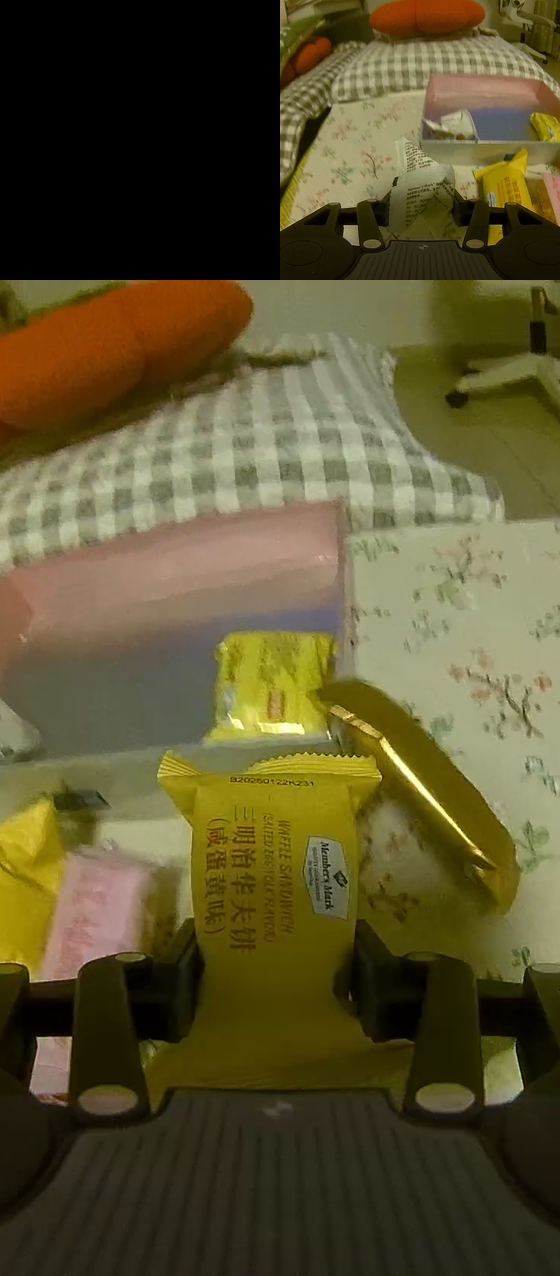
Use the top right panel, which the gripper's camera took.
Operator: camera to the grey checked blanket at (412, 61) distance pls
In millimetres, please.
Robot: approximately 360 mm
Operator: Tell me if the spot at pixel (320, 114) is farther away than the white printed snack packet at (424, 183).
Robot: yes
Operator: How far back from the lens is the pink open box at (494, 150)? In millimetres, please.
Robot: approximately 202 mm
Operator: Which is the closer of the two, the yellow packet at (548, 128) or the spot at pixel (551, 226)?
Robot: the spot at pixel (551, 226)
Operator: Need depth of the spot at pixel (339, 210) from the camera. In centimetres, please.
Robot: approximately 8.2 cm
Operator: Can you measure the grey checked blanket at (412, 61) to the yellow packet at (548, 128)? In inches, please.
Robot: approximately 11.8 in
